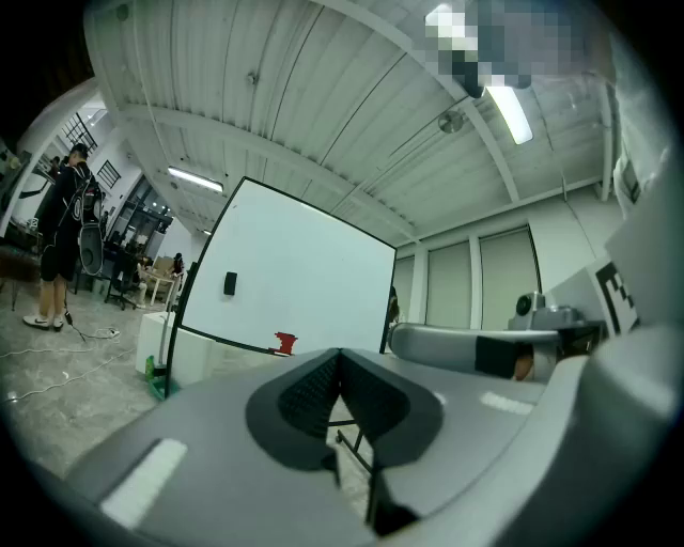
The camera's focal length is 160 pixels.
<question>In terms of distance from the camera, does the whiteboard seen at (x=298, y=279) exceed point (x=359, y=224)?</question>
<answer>no</answer>
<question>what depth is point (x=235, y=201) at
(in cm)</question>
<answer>71.2 cm</answer>
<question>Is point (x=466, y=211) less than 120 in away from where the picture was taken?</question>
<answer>yes</answer>
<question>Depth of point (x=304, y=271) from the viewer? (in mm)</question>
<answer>831 mm</answer>
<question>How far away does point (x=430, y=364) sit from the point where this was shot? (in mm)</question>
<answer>67 mm</answer>
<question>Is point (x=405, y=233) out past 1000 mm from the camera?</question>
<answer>yes</answer>
